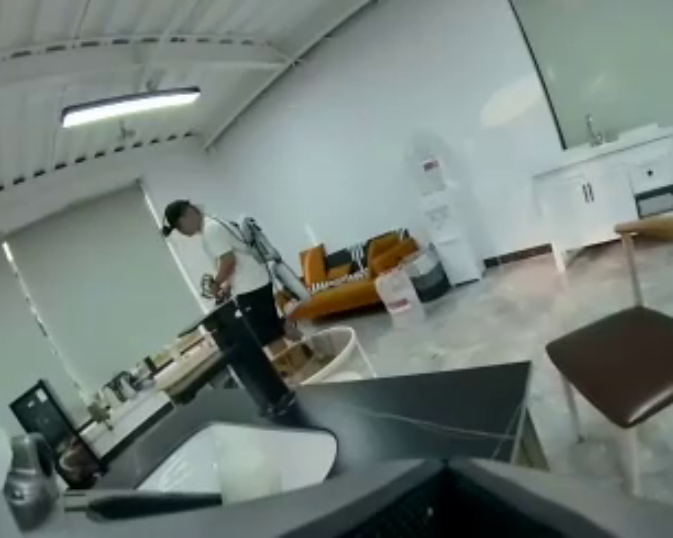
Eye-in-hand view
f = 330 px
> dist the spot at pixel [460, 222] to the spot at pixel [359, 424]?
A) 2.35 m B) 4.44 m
A)
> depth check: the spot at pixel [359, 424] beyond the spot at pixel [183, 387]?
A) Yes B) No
B)
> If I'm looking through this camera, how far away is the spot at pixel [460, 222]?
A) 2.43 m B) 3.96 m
A)
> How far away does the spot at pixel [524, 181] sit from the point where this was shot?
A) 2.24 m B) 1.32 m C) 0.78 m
A)
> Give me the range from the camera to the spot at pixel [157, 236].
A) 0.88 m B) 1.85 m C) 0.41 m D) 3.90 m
D)
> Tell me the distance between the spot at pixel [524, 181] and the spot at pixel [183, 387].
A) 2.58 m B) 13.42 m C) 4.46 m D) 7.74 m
A)
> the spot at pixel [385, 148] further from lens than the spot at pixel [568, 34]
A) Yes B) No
A)
